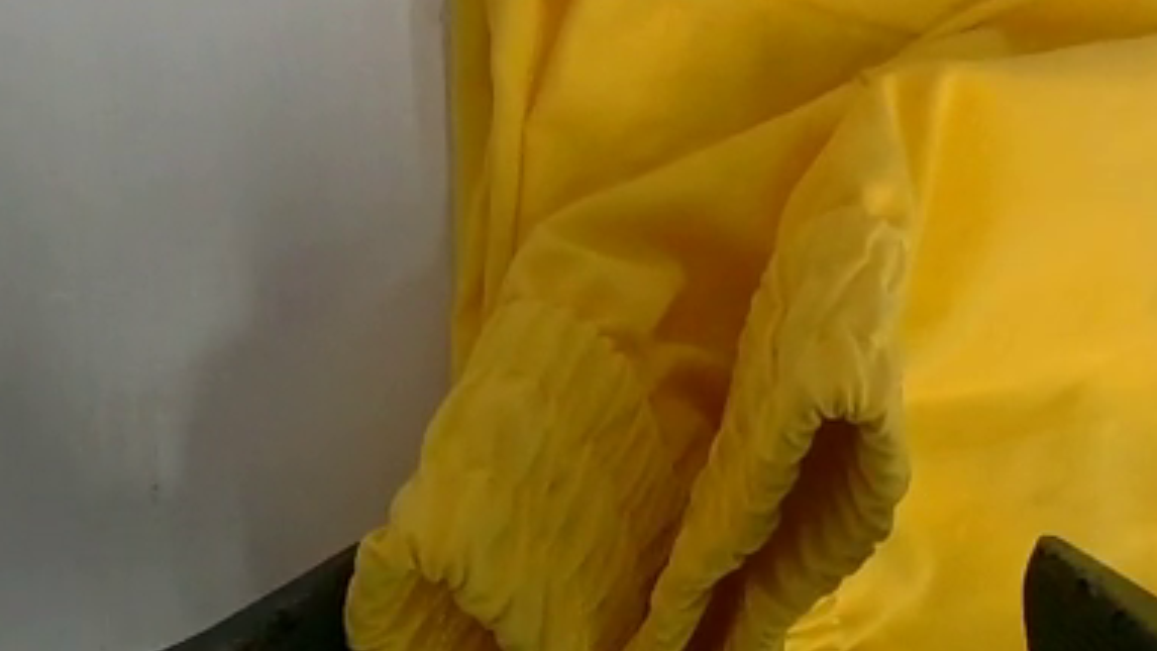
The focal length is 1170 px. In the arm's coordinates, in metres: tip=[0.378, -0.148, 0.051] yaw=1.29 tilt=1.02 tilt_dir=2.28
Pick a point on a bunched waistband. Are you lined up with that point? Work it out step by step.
Bunched waistband: at (707, 601)
Spot straight below the gripper: (684, 587)
Gap right in the image ≈ -0.001 m
Gap up in the image ≈ 0.000 m
Image right, in the arm's axes = (cos(yaw), sin(yaw)) = (cos(1.29), sin(1.29)) = (0.277, 0.961)
Image up, in the arm's axes = (-sin(yaw), cos(yaw)) = (-0.961, 0.277)
Move = gap right × image right + gap up × image up = -0.001 × (0.277, 0.961) + 0.000 × (-0.961, 0.277) = (0.000, -0.001) m
New position = tip + move = (0.378, -0.148) + (0.000, -0.001) = (0.378, -0.149) m
Length of the move = √(0.000² + (-0.001)²) = 0.001 m
Lined up (within 0.02 m)? 0.001 < 0.02, so yes
